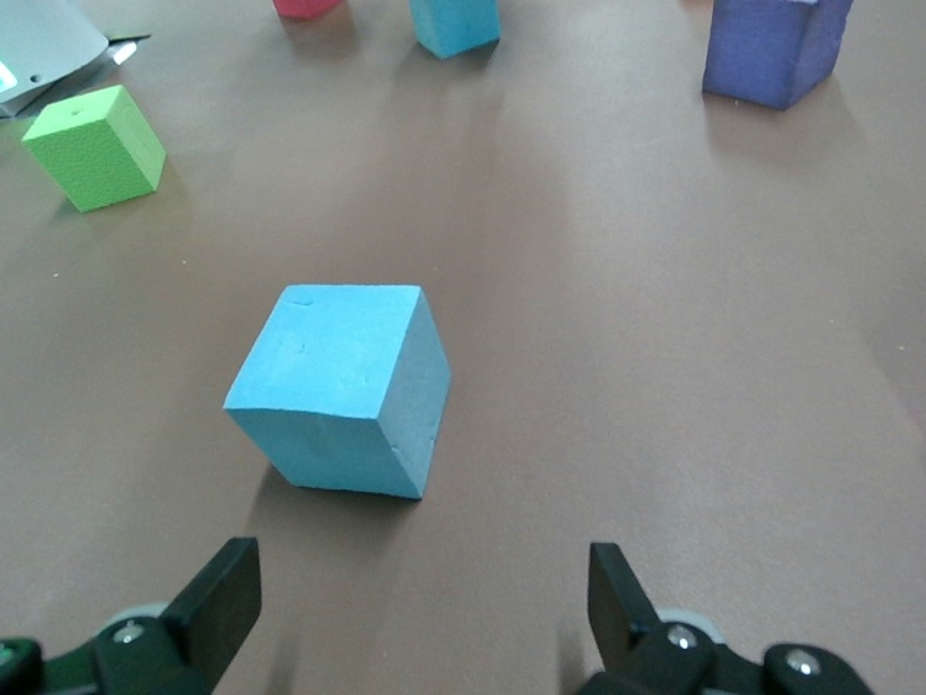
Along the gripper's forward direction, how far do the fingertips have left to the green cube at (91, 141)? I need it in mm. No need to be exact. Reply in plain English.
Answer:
Around 258mm to go.
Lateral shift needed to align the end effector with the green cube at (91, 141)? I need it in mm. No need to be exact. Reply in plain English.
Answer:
From here, 255mm left.
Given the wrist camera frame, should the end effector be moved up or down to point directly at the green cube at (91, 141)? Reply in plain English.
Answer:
Direction: up.
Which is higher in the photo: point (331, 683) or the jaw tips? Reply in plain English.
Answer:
In the photo, the jaw tips appear higher than point (331, 683).
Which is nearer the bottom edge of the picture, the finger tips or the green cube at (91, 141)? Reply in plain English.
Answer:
The finger tips are nearer the bottom of the picture than the green cube at (91, 141).
